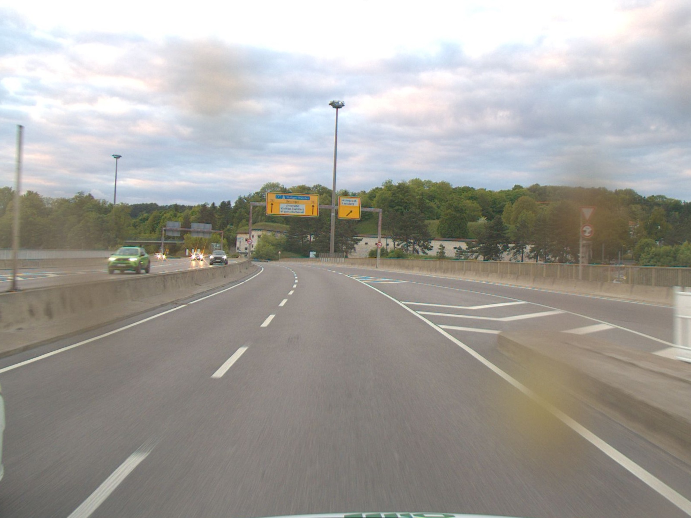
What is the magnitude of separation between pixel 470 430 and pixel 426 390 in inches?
71.8

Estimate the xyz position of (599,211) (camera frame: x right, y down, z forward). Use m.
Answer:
(11.33, -2.01, 30.86)

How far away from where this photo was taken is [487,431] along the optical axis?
20.2 ft

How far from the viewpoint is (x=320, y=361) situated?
10415 millimetres

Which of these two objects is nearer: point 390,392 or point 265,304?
point 390,392

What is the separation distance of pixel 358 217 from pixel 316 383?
69.7m

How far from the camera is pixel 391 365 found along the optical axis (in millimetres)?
9883

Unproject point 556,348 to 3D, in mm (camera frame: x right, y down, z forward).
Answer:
(2877, 1167, 9469)

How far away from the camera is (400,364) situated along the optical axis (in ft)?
32.8

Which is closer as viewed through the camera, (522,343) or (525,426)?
(525,426)

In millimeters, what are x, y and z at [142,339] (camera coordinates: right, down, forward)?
(-3716, 1407, 12891)

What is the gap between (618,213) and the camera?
101 ft

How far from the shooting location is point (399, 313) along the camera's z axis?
1870cm

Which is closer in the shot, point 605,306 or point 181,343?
point 181,343

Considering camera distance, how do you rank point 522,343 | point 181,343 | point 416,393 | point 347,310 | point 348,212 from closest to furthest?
point 416,393 < point 522,343 < point 181,343 < point 347,310 < point 348,212

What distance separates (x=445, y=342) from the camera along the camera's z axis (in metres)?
12.4

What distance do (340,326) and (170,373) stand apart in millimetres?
6516

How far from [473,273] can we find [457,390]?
39.3m

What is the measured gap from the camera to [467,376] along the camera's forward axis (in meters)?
9.07

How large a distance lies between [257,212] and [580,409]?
71.0 metres

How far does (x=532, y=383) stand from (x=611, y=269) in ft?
90.7

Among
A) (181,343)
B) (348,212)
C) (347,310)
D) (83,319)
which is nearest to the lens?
(181,343)

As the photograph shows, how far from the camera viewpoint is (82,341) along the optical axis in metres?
12.3
